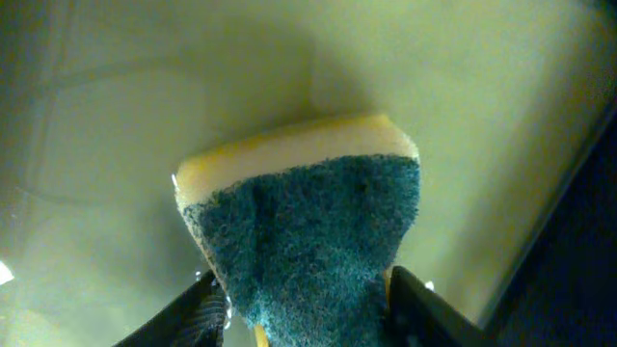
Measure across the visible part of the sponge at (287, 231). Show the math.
Actual span ≈ 4.9 cm
Endpoints: (190, 232), (407, 230)
Span in pixels = √((407 - 190)² + (232 - 230)²) = 217 px
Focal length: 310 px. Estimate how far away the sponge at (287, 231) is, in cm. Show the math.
Distance = focal length · actual span / span in pixels = 310 · 4.9 / 217 = 7.0 cm
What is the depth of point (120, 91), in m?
0.075
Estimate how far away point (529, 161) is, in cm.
10.1
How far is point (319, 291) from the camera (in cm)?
7.4
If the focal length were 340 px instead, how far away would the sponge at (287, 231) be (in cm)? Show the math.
Distance = focal length · actual span / span in pixels = 340 · 4.9 / 217 = 7.7 cm
